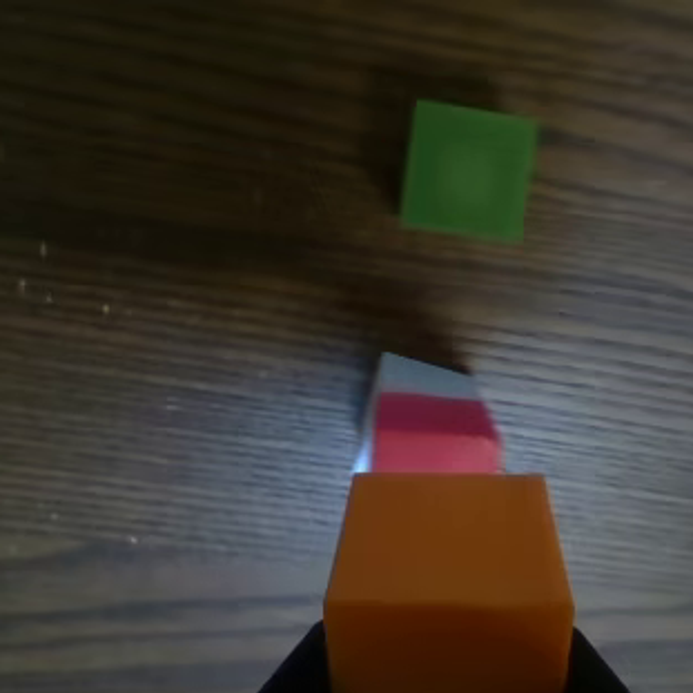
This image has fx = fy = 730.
[INFO] width (the green cube at (475, 145)): 0.025 m
[INFO] less depth (the green cube at (475, 145) vs the orange cube at (449, 589)): the orange cube
